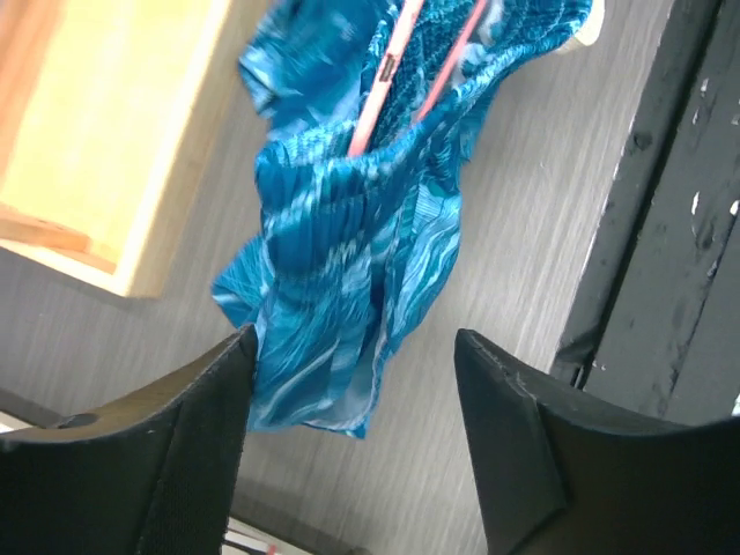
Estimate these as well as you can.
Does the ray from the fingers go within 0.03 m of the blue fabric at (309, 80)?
no
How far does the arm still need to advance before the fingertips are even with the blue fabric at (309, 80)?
about 28.4 cm
